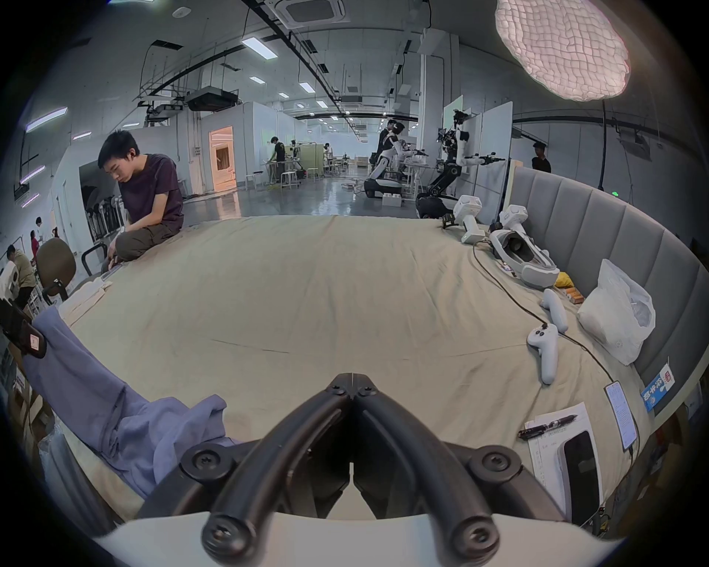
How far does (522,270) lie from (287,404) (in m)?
0.646

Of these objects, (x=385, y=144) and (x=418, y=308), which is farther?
(x=385, y=144)

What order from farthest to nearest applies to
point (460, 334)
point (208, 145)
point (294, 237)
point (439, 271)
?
point (208, 145)
point (294, 237)
point (439, 271)
point (460, 334)

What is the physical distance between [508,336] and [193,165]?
8.216m

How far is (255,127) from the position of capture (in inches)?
187.52

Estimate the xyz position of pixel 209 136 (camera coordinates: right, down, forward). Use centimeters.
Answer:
(-480.2, -488.9, 469.8)

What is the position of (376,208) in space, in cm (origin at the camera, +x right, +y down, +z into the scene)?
(34.1, -118.5, 315.1)

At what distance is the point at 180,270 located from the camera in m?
0.497

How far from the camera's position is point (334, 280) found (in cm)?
47.3

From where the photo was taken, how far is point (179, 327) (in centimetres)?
31.5

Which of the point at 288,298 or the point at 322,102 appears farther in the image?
the point at 322,102

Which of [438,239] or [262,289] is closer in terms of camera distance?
[262,289]

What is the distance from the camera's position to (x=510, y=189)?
807mm

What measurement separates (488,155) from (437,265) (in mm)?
2354

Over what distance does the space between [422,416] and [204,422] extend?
262 millimetres

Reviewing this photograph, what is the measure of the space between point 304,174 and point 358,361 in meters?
6.583

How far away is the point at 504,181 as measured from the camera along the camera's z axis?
6.167ft

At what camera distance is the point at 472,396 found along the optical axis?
23.7 cm

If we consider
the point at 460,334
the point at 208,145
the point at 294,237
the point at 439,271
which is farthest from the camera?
the point at 208,145

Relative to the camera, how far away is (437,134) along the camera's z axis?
14.033ft

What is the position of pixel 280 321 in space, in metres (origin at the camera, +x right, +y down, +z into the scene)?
(-0.134, 0.067, 0.357)

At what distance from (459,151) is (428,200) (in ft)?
2.358

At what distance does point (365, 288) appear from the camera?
1.484 feet
